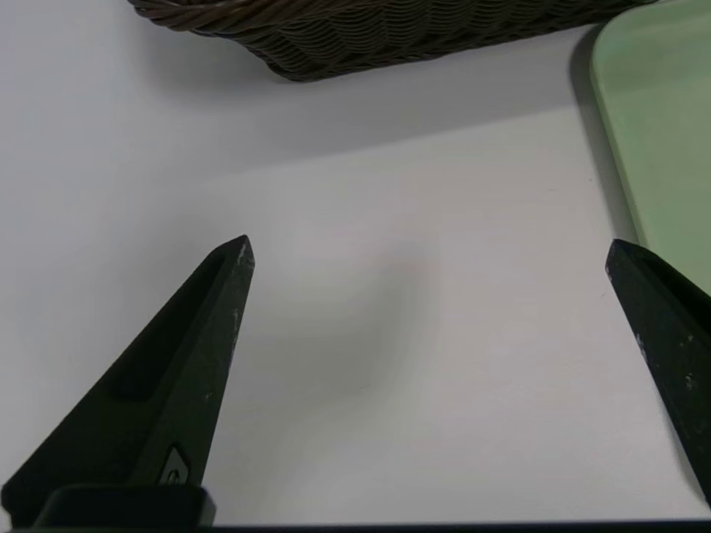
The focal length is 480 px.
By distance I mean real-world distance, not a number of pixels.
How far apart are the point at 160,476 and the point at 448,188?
214 mm

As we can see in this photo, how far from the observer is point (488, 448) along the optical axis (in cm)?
22.2

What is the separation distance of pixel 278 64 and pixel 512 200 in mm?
148

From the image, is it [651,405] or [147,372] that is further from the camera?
[651,405]

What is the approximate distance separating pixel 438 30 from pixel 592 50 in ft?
0.308

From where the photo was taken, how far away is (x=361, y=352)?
24.4cm

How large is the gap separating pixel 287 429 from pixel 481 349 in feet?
0.344

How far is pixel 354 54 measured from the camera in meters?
0.262

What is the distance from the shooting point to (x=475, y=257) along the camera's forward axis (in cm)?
24.5

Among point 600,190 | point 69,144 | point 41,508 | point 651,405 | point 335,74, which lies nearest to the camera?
point 41,508

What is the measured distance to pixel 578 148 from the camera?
250 mm

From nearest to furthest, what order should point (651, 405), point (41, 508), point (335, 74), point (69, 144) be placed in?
point (41, 508) < point (651, 405) < point (335, 74) < point (69, 144)

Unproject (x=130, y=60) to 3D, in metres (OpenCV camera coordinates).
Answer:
(-0.144, -0.133, 0.318)

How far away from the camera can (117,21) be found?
1.077 feet

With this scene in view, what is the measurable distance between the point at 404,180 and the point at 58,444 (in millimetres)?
218

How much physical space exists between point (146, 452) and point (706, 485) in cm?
9.5

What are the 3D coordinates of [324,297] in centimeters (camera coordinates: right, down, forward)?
(-1.6, 1.7, 25.5)

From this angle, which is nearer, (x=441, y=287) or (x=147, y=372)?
(x=147, y=372)

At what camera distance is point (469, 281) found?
243mm

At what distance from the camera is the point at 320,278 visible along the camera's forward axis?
0.846ft

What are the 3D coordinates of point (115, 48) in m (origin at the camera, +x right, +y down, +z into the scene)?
(-0.156, -0.142, 0.323)

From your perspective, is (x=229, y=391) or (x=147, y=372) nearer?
(x=147, y=372)

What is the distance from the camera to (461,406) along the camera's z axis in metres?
0.228
